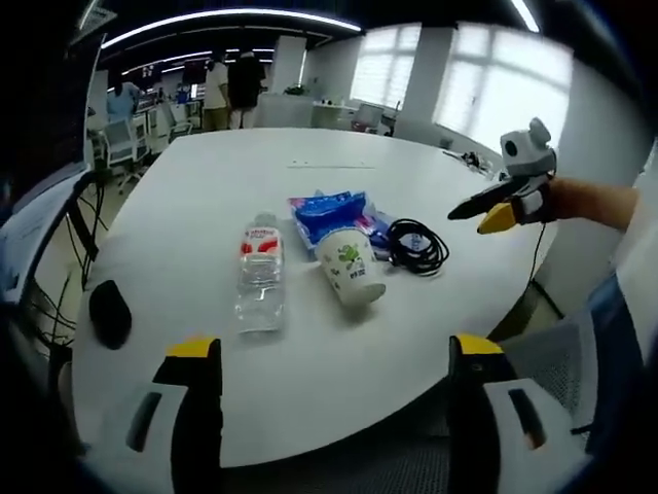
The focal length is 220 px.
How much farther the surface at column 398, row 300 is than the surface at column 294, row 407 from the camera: 12.0 centimeters.
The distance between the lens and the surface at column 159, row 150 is 236.5 centimeters.
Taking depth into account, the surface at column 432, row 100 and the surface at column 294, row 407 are 331.2 centimeters apart.
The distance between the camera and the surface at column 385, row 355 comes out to 21.1 centimeters.
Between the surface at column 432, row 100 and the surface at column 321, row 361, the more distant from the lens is the surface at column 432, row 100.
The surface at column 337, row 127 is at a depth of 298.0 centimeters.
